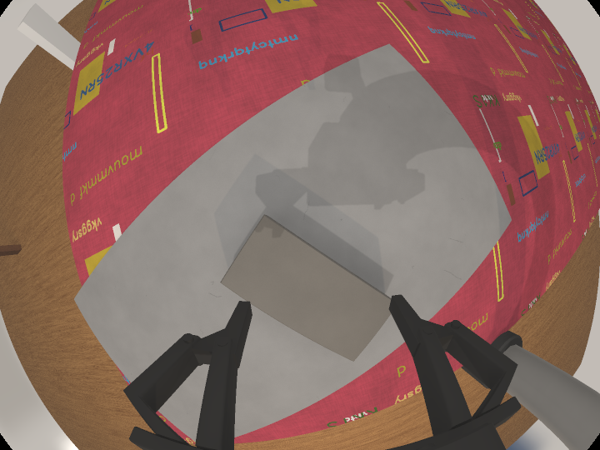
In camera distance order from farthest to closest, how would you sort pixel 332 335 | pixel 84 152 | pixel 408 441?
pixel 408 441
pixel 84 152
pixel 332 335

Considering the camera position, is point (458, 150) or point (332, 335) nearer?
point (332, 335)

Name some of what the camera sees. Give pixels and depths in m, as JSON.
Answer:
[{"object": "box", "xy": [307, 290], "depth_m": 0.166}]

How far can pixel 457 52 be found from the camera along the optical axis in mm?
205

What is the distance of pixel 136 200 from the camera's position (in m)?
0.192

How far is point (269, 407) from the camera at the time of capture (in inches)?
7.64

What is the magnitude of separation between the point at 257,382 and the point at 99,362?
6.258 feet

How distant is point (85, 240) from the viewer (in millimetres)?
188

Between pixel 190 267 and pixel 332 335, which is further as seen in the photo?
pixel 190 267

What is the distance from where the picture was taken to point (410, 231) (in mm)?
199

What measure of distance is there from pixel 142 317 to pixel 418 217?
0.304 metres

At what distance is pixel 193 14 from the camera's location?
19.4cm

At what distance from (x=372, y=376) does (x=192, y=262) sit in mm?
219

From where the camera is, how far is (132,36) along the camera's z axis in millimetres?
190

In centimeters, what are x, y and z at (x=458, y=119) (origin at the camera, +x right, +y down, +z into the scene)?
(18.8, -12.5, 20.3)

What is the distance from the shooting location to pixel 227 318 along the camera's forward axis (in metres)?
0.193

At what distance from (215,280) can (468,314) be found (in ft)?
0.927

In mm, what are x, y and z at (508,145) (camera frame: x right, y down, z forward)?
(290, -110, 207)
